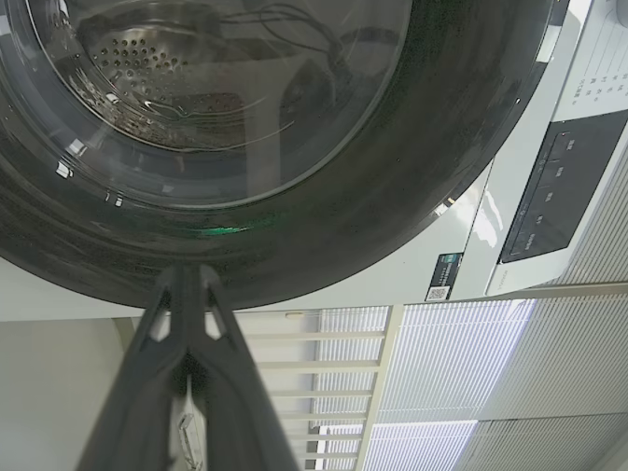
is the surface at (413,62) behind the surface at (569,445) depth-wise -> no
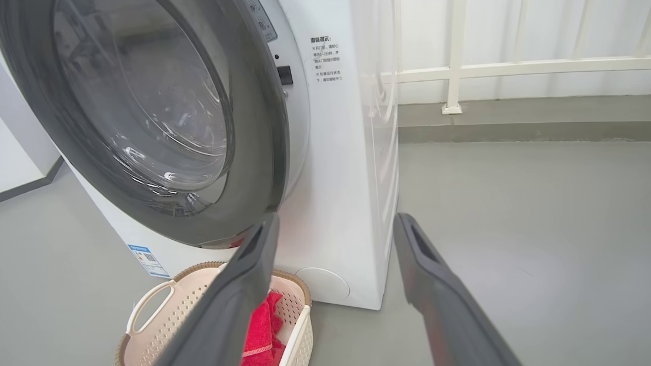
is the surface at (175,88) behind the surface at (619,210) depth-wise -> no
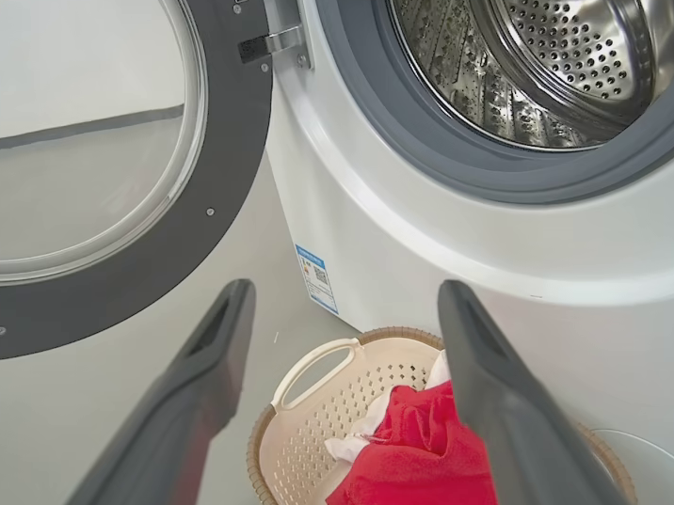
is the surface at (30,24) behind the surface at (265,296) depth-wise -> no
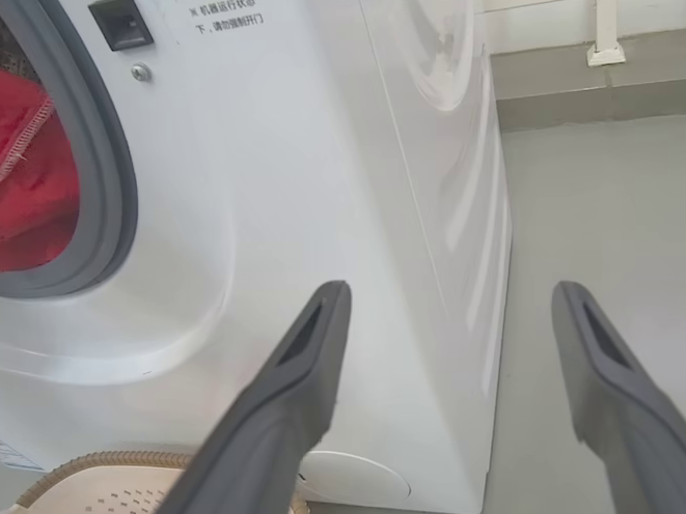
is the surface at (23,203) behind the surface at (134,411) depth-wise -> no
